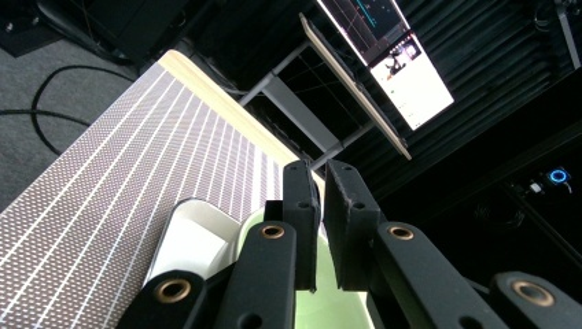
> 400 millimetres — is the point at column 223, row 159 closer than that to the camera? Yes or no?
yes
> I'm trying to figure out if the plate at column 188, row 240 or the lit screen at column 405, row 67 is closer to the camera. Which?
plate
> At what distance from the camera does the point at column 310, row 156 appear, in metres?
2.692
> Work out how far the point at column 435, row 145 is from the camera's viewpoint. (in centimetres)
254.1
